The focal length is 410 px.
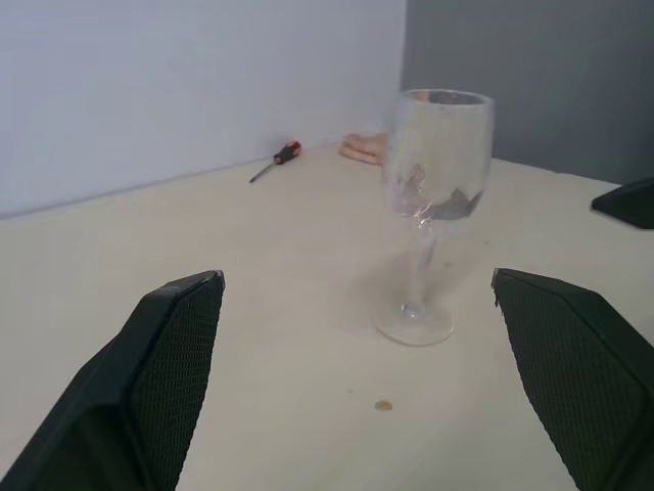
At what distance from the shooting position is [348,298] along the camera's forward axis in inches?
13.87

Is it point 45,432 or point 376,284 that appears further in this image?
point 376,284

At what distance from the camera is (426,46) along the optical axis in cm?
84.7

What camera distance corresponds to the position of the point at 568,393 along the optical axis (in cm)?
7.3

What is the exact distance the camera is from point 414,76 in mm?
893

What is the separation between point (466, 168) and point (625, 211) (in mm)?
88

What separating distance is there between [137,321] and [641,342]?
0.085 m

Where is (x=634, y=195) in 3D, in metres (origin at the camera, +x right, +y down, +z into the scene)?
(0.165, -0.029, 0.213)

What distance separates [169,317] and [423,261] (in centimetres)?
25.7

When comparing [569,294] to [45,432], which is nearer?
[45,432]

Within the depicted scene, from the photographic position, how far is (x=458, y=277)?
0.377m

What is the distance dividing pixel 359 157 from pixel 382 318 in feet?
1.506

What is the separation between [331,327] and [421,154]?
152mm

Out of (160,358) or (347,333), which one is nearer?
(160,358)

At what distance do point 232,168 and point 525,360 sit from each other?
2.086 feet

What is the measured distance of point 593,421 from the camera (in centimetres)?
6.7

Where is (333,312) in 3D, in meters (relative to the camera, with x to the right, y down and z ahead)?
(0.005, 0.052, 0.335)

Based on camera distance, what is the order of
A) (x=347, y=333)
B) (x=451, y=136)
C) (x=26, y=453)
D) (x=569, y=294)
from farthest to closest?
(x=347, y=333), (x=451, y=136), (x=569, y=294), (x=26, y=453)

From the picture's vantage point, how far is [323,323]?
324 mm

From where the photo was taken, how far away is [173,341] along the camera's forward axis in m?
0.072

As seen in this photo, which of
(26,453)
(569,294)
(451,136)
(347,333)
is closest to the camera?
(26,453)

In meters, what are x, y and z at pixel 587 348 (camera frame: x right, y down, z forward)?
(0.045, 0.017, 0.068)

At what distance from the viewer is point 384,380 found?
0.890 ft
